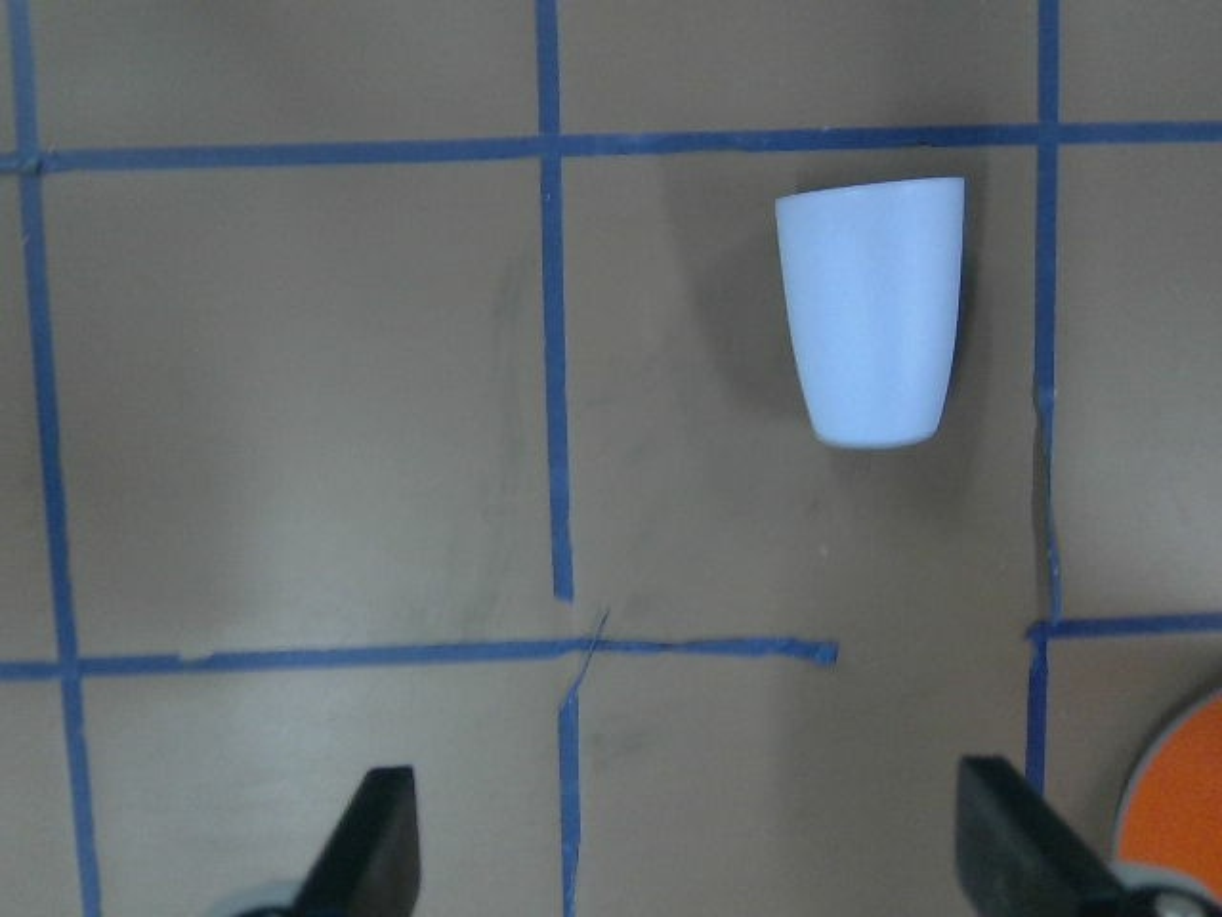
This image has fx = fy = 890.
Q1. How wide does the cup measure? Round it.
A1. About 7 cm

Q2. Tell me the actual length of the cup. Round it.
A2. About 11 cm

Q3. Tell me the distance between the camera and the cup. Round it.
A3. About 36 cm

